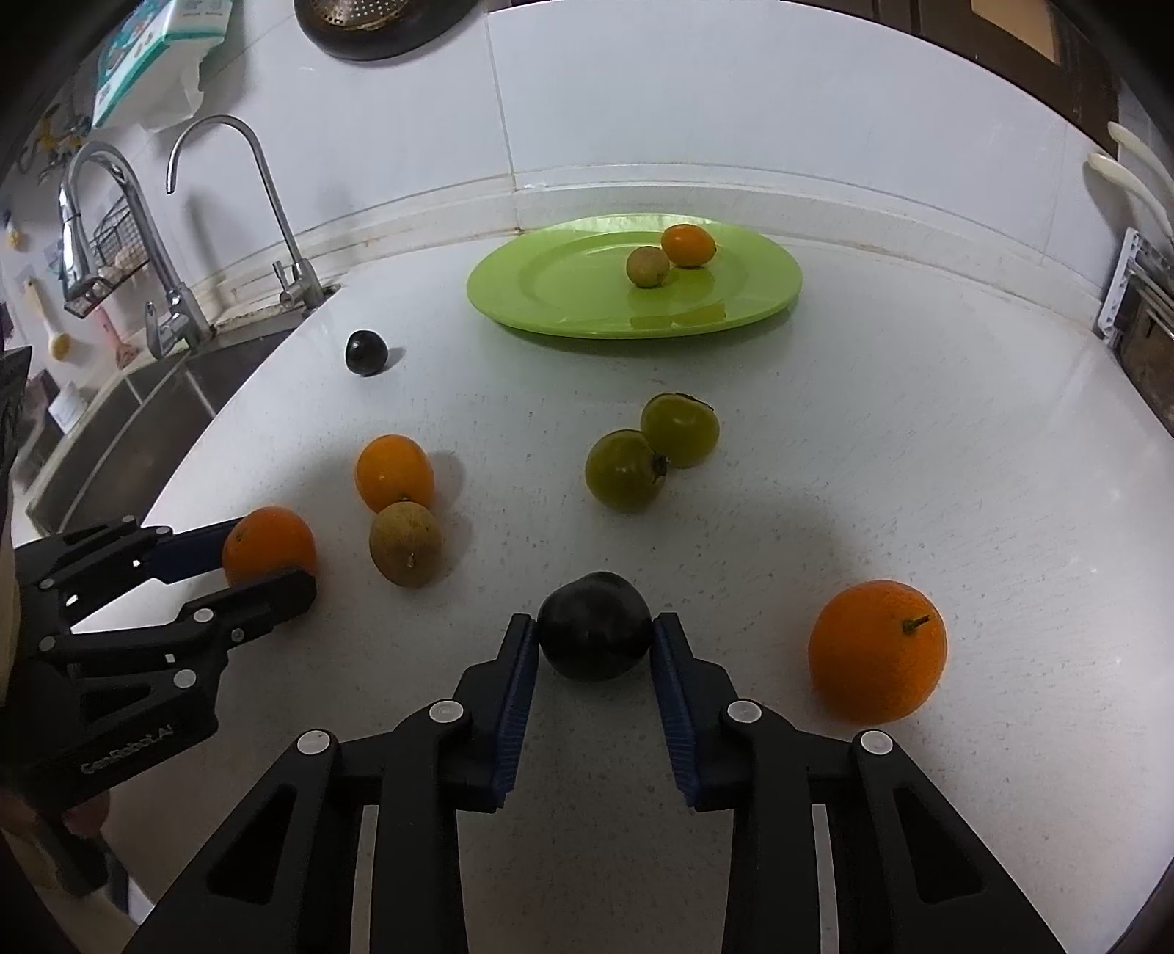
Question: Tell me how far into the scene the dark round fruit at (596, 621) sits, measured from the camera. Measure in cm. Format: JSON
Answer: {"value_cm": 10.6}

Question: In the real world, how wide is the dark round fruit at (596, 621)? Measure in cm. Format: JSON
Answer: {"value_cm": 2.9}

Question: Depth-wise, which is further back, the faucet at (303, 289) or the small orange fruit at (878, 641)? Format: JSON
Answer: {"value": "faucet"}

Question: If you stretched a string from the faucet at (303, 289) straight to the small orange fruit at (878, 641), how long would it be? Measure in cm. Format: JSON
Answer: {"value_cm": 51.8}

